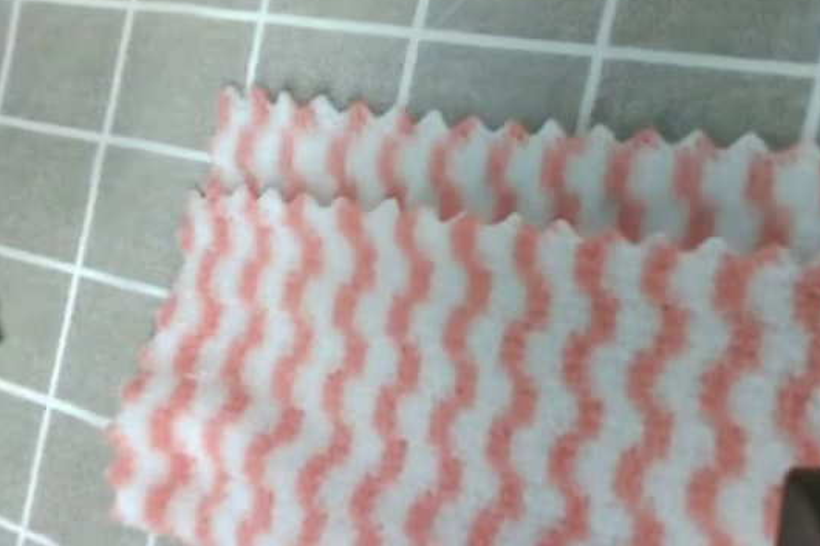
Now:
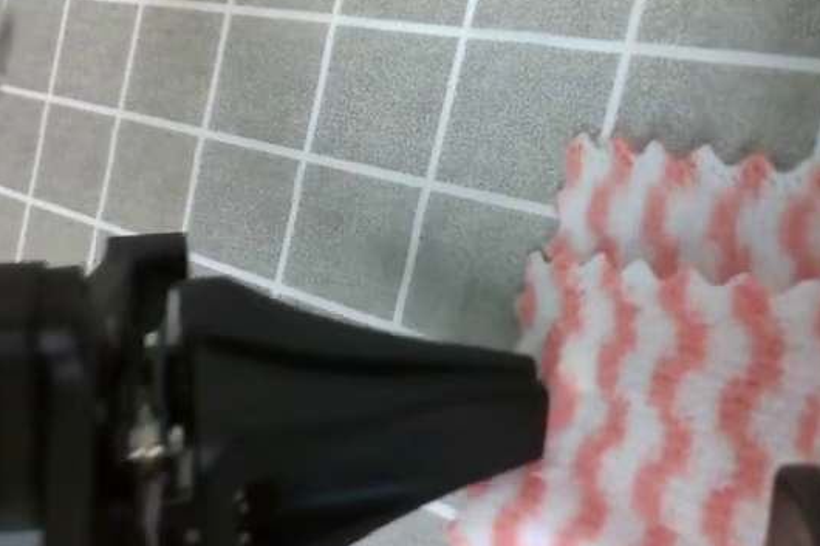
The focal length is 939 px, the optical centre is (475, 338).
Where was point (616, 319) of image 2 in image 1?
[256, 240]
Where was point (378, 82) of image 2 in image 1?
[58, 50]
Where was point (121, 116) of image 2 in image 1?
out of view
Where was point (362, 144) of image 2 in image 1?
[45, 106]
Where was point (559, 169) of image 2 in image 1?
[212, 119]
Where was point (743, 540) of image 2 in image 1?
[354, 410]
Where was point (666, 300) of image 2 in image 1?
[295, 223]
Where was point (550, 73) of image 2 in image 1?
[202, 39]
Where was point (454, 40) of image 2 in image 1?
[122, 12]
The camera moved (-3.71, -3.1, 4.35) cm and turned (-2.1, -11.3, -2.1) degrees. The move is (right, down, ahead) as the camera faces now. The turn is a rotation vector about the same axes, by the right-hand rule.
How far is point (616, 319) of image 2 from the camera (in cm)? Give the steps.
In image 1: (256, 240)
Lens distortion: small
Corrected for the turn = (256, 240) rotated by (2.1, 11.3, 2.1) degrees = (449, 203)
Parallax in x = 449 - 616 = -167 px
Pixels from centre = 449 - 475 = -26 px
Depth = (focal length × move right - pixels from centre × move ahead) / parallax = (939 × (-3.71) - (-26) × 4.35) / (-167) = (-3483.69 - (-113.1)) / (-167) = -3370.59 / (-167) = 20.2 cm
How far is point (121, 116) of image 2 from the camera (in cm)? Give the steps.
In image 1: out of view, so can't triangulate
Depth by eye ≈ 32.3 cm
